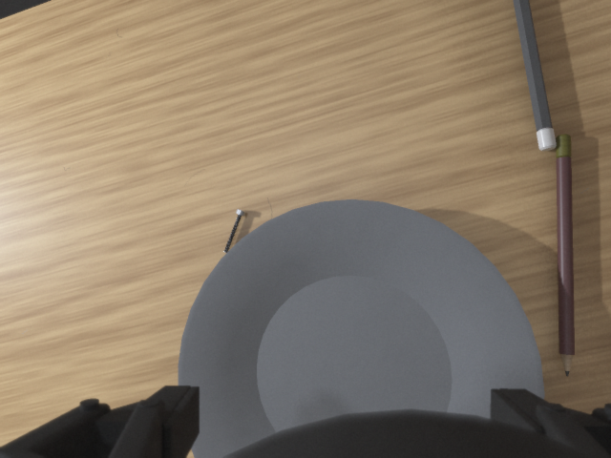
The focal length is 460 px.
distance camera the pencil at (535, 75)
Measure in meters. 0.251
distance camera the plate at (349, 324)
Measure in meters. 0.258
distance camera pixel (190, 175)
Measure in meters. 0.290
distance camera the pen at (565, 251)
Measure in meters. 0.239
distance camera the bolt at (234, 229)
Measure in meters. 0.277
